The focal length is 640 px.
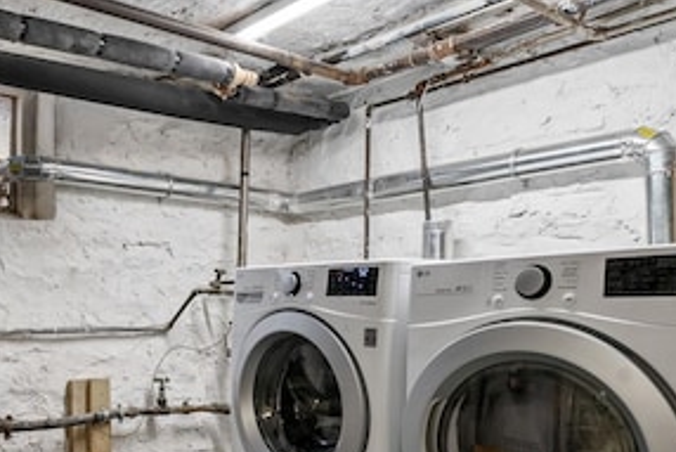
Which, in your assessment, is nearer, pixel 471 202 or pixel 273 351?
pixel 273 351

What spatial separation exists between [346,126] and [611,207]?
1.24m

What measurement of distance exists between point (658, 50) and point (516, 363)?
4.57ft

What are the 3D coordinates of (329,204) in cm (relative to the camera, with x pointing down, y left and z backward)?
(-9, 7, -321)

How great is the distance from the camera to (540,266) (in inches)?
60.2

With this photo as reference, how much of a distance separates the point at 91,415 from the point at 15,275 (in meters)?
0.66

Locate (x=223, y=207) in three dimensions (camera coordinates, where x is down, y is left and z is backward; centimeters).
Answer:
(-9, 57, -311)

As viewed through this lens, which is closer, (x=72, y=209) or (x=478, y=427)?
(x=478, y=427)

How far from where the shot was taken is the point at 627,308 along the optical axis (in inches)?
55.8

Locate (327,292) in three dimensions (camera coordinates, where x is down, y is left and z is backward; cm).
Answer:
(20, 5, -191)

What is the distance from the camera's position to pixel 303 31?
2536 millimetres

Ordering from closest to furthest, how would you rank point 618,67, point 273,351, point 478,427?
point 478,427 → point 273,351 → point 618,67

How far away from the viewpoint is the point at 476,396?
1684 millimetres

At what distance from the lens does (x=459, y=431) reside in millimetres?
1690

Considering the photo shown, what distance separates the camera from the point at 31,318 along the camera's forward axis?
2.39 metres

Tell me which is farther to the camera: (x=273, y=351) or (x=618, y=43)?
(x=618, y=43)

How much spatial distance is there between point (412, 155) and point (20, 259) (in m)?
1.75

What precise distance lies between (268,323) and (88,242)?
104 centimetres

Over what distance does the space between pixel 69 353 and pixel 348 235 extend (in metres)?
1.44

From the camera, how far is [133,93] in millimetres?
2392

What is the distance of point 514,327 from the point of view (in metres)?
1.51

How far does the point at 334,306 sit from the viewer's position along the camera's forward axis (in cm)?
189

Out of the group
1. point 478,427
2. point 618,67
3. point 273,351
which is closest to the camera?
point 478,427
